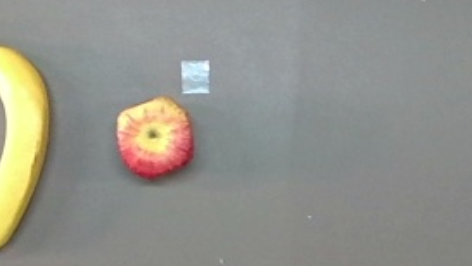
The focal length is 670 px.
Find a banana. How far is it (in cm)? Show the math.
Position in the image: (18, 83)
Endpoints: (0, 45), (12, 233)
Size in pixels = sqrt((12 - 0)**2 + (233 - 45)**2) = 188 px
Physical size ~ 16.3 cm
Depth = focal length * physical size / size in pixels = 670 * 16.3 / 188 = 58.1 cm
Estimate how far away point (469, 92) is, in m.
0.603
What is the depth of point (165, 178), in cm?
60.8
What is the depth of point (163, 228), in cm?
61.1
